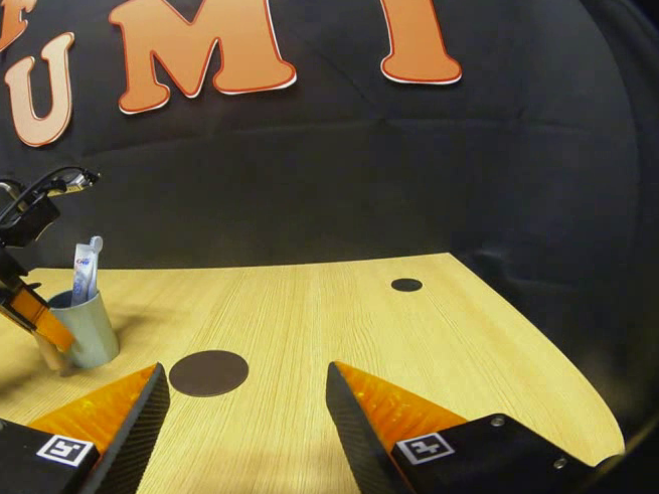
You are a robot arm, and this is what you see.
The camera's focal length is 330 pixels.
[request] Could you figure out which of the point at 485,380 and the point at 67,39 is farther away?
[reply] the point at 67,39
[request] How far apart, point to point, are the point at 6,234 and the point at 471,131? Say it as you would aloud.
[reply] seventy-two centimetres
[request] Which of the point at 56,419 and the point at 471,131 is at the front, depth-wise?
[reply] the point at 56,419
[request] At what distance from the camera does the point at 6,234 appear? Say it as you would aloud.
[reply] nineteen centimetres
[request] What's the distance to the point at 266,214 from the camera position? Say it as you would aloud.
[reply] sixty centimetres
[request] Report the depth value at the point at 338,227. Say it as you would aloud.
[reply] sixty-two centimetres
